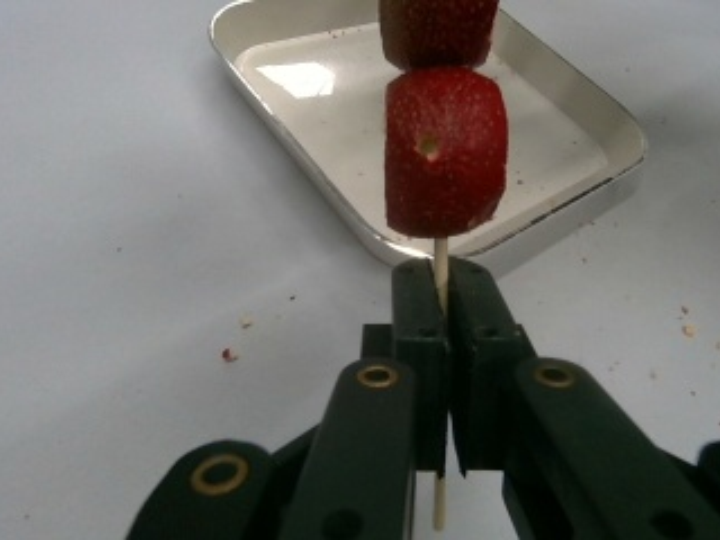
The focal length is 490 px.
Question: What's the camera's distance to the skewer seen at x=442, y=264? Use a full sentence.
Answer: The z-distance from the camera to the skewer seen at x=442, y=264 is 0.089 m.

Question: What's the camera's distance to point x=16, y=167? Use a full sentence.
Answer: The z-distance from the camera to point x=16, y=167 is 0.162 m.

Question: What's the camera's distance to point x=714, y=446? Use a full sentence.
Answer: The z-distance from the camera to point x=714, y=446 is 0.055 m.

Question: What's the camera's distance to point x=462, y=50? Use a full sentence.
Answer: The z-distance from the camera to point x=462, y=50 is 0.082 m.

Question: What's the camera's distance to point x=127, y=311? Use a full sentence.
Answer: The z-distance from the camera to point x=127, y=311 is 0.140 m.

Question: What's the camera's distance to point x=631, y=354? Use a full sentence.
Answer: The z-distance from the camera to point x=631, y=354 is 0.162 m.

